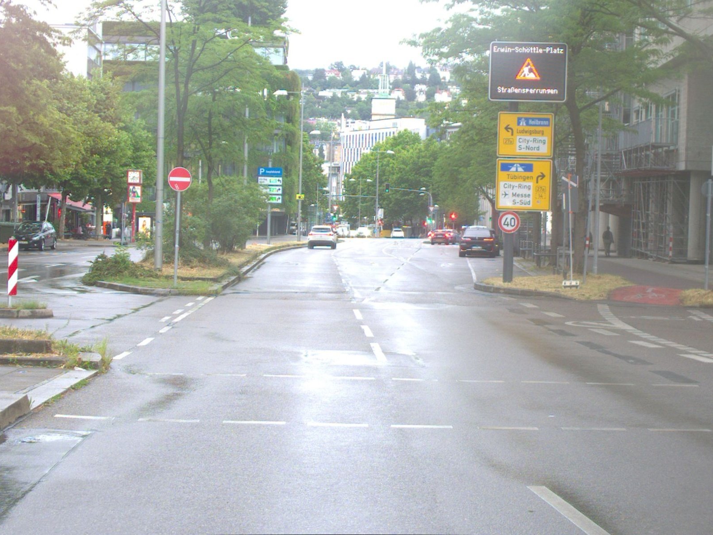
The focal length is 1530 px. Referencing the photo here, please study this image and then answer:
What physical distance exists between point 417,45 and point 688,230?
24.5 m

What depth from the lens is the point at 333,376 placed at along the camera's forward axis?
1698 centimetres

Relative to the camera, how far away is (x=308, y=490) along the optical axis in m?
9.41

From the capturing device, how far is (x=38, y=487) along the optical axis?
30.6ft

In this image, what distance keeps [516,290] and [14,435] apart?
29177 mm

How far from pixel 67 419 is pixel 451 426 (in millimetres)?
3157

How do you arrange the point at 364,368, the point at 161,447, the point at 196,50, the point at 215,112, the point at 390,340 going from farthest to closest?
the point at 215,112, the point at 196,50, the point at 390,340, the point at 364,368, the point at 161,447

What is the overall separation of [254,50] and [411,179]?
12.4m

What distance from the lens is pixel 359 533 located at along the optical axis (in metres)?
8.12

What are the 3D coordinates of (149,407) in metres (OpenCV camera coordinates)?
(-1.84, 1.23, 13.50)

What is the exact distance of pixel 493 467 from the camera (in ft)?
34.9

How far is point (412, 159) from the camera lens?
42.1 m

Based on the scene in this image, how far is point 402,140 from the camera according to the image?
42.3 m

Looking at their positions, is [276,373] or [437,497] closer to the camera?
[437,497]

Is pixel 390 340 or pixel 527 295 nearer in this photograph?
pixel 390 340

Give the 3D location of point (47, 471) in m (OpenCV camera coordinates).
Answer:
(-2.03, 1.33, 10.00)

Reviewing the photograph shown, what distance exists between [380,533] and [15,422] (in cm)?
448

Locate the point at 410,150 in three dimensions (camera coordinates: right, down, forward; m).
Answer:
(1.48, -3.19, 42.08)

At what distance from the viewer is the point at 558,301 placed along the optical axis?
35975 millimetres

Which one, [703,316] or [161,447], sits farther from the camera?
[703,316]

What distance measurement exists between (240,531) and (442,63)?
1457 inches

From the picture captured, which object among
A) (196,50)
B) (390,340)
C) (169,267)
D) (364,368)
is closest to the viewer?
(364,368)

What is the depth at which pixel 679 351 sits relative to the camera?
72.0 ft
